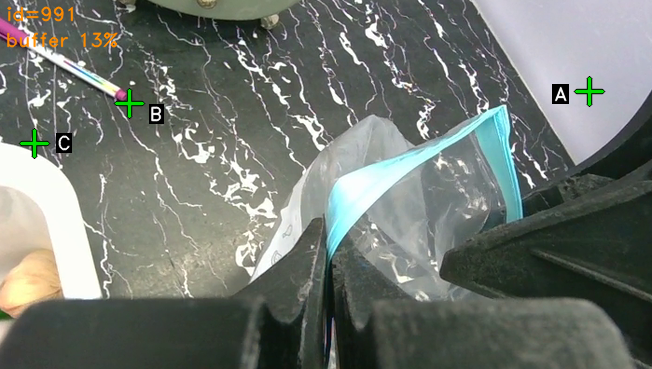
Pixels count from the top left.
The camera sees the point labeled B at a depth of 400 millimeters.
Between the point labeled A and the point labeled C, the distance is 721 millimeters.
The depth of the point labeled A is 610 millimeters.
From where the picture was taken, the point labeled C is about 357 millimeters away.
